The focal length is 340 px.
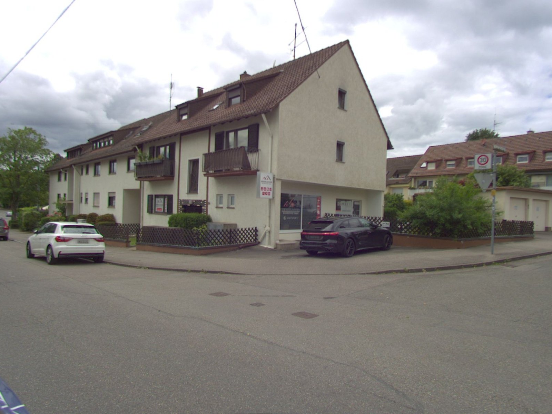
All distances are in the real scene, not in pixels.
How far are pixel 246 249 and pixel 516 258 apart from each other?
31.1 ft

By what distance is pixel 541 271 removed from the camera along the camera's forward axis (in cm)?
997

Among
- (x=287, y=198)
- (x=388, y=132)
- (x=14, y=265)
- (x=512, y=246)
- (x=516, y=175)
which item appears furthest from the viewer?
(x=516, y=175)

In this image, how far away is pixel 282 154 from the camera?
15293 mm

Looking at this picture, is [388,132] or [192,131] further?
[388,132]

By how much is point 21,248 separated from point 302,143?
1252 cm

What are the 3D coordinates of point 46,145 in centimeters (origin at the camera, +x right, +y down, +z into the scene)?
(-3215, -846, 4697)

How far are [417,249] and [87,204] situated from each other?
3067 cm

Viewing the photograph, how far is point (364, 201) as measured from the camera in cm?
2264

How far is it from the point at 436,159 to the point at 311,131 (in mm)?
44300

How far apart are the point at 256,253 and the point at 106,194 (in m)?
22.0

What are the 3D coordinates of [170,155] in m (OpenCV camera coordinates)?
(-6.54, -3.08, 21.09)

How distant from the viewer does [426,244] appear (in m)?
15.6

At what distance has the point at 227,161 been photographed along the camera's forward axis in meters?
16.1

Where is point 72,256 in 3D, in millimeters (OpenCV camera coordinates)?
(-6671, 1575, 11013)

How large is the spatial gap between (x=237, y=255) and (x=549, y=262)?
10.3 m

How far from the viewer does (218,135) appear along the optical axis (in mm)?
18010

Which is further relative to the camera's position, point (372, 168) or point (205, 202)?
point (372, 168)

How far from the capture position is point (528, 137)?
154ft

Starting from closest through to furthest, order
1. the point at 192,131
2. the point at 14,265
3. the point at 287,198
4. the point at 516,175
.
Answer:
the point at 14,265
the point at 287,198
the point at 192,131
the point at 516,175

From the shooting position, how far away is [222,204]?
17819 mm

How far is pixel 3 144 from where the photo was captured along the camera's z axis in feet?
147

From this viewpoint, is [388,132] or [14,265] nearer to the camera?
[14,265]
